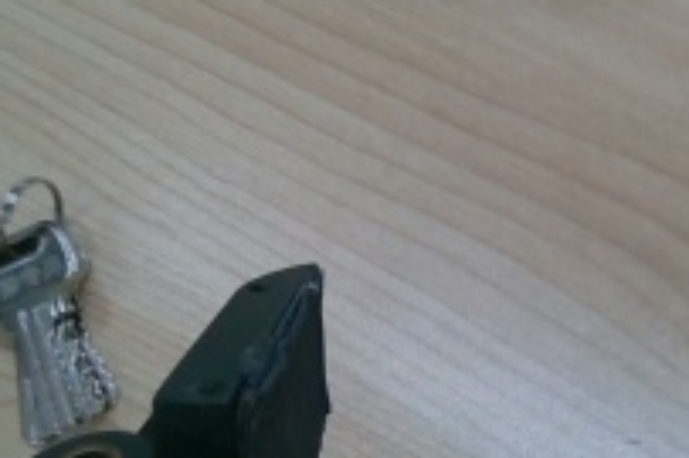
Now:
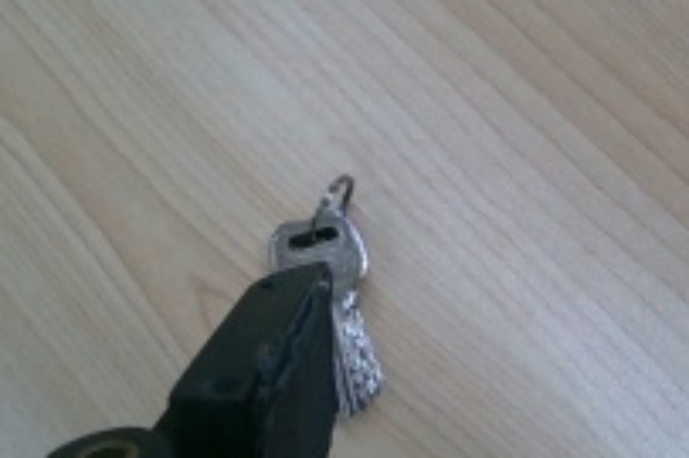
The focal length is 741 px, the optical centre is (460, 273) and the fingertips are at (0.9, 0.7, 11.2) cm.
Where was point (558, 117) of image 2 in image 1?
[285, 85]
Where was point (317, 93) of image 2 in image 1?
[26, 123]
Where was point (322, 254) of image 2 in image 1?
[20, 266]
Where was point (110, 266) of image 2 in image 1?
out of view
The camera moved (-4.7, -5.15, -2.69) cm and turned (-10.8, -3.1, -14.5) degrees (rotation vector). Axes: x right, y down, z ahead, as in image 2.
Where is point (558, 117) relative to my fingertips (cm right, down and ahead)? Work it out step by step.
Match in image 1: (285, 85)
Lens distortion: small
Without the rotation = (285, 85) rotated by (10.8, 3.1, 14.5) degrees = (389, -105)
Disparity in y = -105 - 117 = -222 px
Pixels from centre = -105 - 273 = -378 px
Depth = (focal length * move down - pixels from centre * move ahead) / disparity = (741 * (-5.15) - (-378) * (-2.69)) / (-222) = (-3816.15 - 1016.82) / (-222) = -4832.97 / (-222) = 21.8 cm
Right of the camera = (x - centre x) * depth / focal length = (558 - 460) * 21.8 / 741 = 2.9 cm
Down from the camera = (y - centre y) * depth / focal length = (117 - 273) * 21.8 / 741 = -4.6 cm
From the fingertips = (right, down, depth) - fingertips = (2.9, -4.6, 21.8) - (0.9, 0.7, 11.2) = (2.0, -5.3, 10.6) cm
Would the fingertips close on that exact spot? no
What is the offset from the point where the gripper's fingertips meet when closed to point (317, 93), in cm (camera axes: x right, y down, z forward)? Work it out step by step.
Match in image 1: (26, 123)
Lens distortion: small
Without the rotation = (26, 123) rotated by (10.8, 3.1, 14.5) degrees = (120, -128)
Disparity in y = -128 - 93 = -221 px
Pixels from centre = -128 - 273 = -401 px
Depth = (focal length * move down - pixels from centre * move ahead) / disparity = (741 * (-5.15) - (-401) * (-2.69)) / (-221) = (-3816.15 - 1078.69) / (-221) = -4894.84 / (-221) = 22.1 cm
Right of the camera = (x - centre x) * depth / focal length = (317 - 460) * 22.1 / 741 = -4.3 cm
Down from the camera = (y - centre y) * depth / focal length = (93 - 273) * 22.1 / 741 = -5.4 cm
From the fingertips = (right, down, depth) - fingertips = (-4.3, -5.4, 22.1) - (0.9, 0.7, 11.2) = (-5.2, -6.1, 10.9) cm
Would the fingertips close on that exact spot? no
